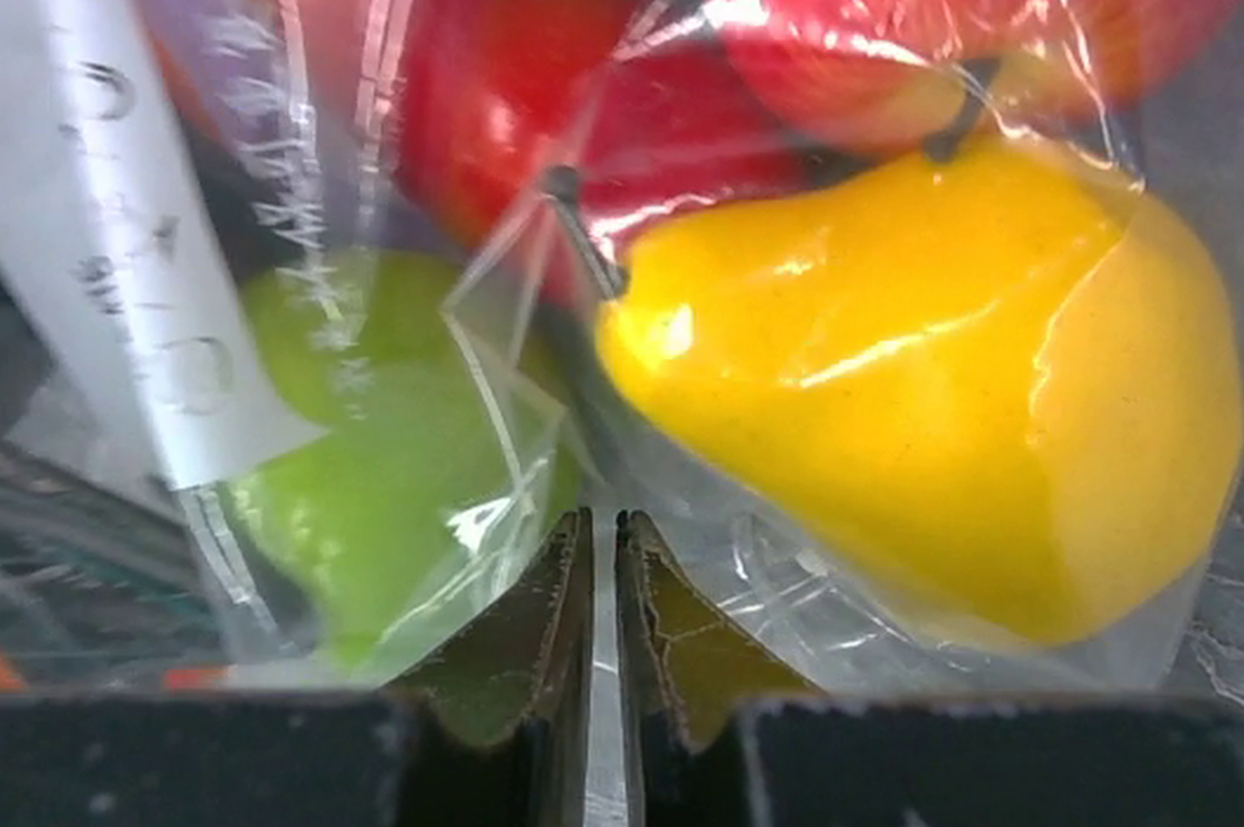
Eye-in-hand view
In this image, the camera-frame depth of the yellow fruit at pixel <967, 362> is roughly 113mm.
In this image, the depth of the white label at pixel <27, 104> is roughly 127mm.
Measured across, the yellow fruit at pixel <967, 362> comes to 79mm.
